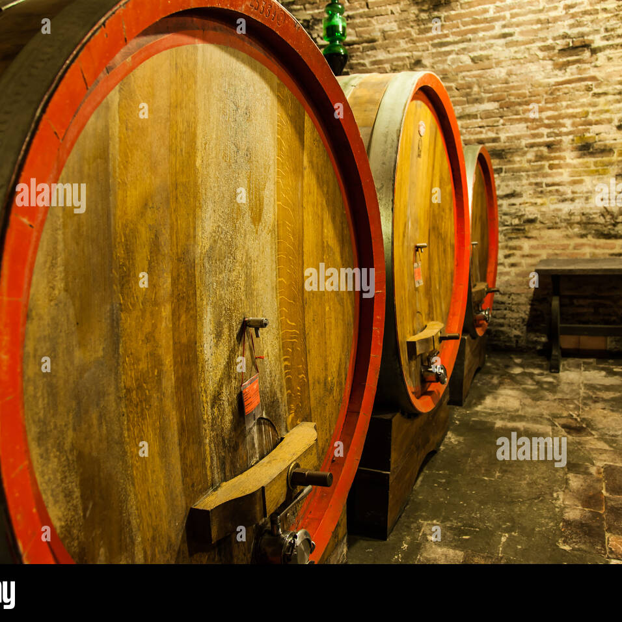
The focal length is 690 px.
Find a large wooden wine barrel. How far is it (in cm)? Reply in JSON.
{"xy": [416, 227], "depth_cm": 272.1}
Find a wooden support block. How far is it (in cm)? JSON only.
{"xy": [391, 467], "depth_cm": 279.7}
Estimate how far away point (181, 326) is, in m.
1.424
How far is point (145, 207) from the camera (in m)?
1.340
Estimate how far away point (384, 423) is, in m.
2.725
